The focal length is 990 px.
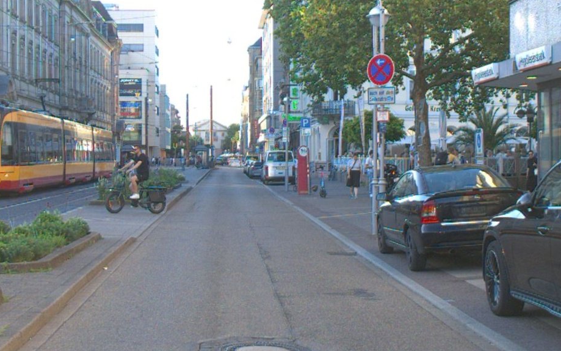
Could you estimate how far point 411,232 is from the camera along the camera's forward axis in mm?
14432

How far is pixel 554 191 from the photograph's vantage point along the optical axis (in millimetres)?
8886

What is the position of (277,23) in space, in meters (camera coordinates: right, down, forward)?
(-0.13, -6.11, 41.51)

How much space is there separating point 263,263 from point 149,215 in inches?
483

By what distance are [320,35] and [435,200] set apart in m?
24.1

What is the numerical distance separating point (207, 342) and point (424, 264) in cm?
617

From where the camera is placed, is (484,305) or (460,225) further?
(460,225)

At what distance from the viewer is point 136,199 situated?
1074 inches

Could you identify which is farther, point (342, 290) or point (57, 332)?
point (342, 290)

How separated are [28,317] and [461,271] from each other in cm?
677

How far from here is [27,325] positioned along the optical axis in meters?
8.53

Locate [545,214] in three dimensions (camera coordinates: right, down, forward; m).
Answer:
(2.39, 0.34, 9.02)

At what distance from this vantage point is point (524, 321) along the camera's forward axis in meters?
9.55

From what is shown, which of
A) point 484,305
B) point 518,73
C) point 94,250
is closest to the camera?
point 484,305

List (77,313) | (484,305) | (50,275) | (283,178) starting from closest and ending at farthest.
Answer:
(77,313), (484,305), (50,275), (283,178)

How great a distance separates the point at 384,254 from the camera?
1656 centimetres

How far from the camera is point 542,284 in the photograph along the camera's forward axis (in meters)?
10.4

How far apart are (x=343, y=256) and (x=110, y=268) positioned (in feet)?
13.9

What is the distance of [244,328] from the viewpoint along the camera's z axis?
9253 mm

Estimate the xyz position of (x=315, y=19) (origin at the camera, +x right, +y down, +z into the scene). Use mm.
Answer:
(1323, -5530, 36725)

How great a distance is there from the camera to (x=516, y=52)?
2368 cm

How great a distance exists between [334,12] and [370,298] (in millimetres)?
26919

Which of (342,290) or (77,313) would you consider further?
(342,290)
